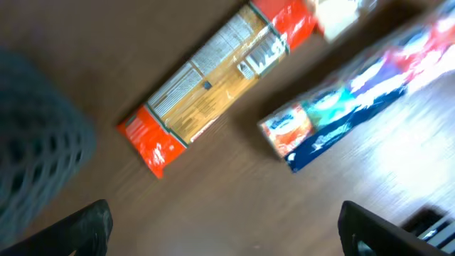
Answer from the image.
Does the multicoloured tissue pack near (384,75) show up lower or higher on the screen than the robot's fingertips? higher
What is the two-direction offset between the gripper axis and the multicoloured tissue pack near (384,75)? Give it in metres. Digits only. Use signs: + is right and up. (0.171, 0.020)
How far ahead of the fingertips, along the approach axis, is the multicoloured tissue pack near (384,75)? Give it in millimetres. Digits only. 178
